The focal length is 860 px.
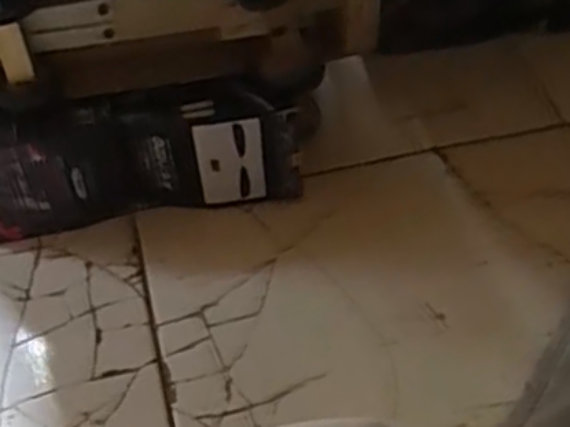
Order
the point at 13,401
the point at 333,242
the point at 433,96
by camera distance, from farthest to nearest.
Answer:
the point at 433,96, the point at 333,242, the point at 13,401

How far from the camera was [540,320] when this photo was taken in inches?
25.69

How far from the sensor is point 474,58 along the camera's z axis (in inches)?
32.86

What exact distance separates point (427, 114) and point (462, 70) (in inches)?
2.82

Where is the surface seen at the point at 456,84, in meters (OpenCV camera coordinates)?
(0.162, -0.121, 0.820)

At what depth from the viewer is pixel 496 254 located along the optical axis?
0.700m

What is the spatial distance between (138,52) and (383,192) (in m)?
0.239

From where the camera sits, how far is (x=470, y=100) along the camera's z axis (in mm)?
804

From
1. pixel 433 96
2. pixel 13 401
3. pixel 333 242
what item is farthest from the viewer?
pixel 433 96

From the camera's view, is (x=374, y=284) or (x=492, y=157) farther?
(x=492, y=157)

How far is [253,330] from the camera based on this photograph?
0.660 metres

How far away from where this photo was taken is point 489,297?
2.204 feet

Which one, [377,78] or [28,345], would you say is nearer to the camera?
[28,345]

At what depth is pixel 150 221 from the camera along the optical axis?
723 millimetres

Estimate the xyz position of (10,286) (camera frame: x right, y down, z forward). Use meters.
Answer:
(-0.220, 0.059, 0.689)

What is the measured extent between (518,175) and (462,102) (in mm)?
94

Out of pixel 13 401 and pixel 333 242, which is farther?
pixel 333 242

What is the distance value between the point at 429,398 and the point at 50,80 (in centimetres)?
37.0

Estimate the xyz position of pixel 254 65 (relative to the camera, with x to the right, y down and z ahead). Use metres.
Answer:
(-0.023, -0.112, 0.661)

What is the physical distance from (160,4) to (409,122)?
26.0cm

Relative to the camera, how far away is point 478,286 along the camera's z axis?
678 millimetres

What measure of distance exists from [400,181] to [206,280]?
195 mm

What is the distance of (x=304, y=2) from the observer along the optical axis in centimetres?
66.1
